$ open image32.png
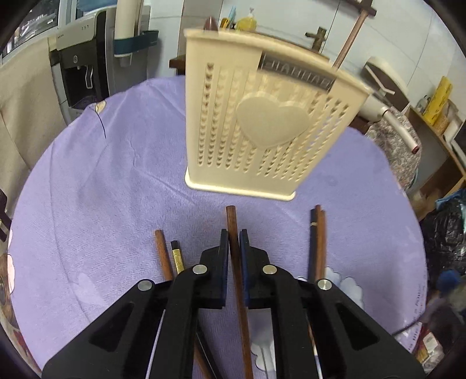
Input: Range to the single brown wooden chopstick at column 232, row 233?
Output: 124 mm
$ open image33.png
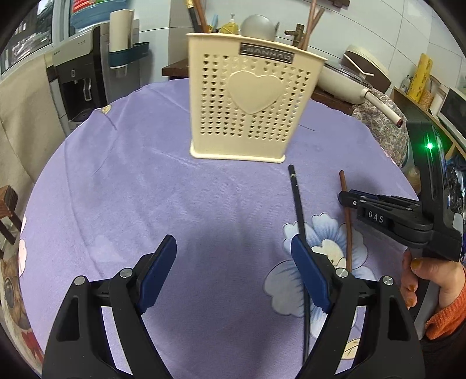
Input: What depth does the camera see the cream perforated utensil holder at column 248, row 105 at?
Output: 175 mm
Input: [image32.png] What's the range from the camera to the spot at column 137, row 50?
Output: 404 mm
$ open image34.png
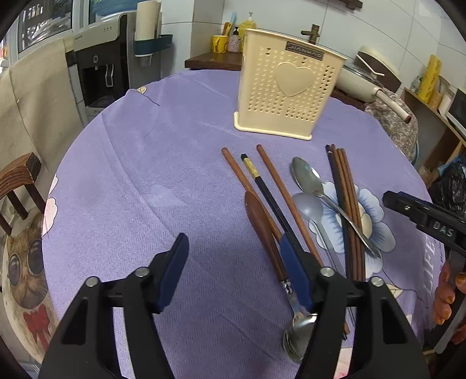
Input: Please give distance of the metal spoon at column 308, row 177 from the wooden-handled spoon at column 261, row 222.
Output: 90 mm
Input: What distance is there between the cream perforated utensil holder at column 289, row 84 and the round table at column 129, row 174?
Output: 233 mm
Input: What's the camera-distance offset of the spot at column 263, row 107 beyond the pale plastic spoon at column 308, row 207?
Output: 57 mm
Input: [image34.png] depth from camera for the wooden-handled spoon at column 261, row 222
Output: 165 mm
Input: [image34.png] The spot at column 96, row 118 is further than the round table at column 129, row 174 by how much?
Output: 70 mm
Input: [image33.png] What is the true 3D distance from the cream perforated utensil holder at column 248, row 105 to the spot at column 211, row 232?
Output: 135 mm
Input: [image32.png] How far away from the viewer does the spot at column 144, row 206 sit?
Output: 170 mm
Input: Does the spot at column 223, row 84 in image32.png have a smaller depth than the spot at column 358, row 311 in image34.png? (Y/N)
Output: N
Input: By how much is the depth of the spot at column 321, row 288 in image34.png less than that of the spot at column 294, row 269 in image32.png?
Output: 94 mm
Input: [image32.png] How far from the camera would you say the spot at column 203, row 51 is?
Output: 83 mm
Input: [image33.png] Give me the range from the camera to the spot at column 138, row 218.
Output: 163 mm
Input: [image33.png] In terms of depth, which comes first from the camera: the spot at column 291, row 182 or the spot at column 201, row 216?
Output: the spot at column 201, row 216
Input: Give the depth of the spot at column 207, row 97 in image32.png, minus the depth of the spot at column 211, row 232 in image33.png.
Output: -55 mm
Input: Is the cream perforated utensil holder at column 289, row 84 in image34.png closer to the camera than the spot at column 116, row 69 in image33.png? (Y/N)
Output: Y
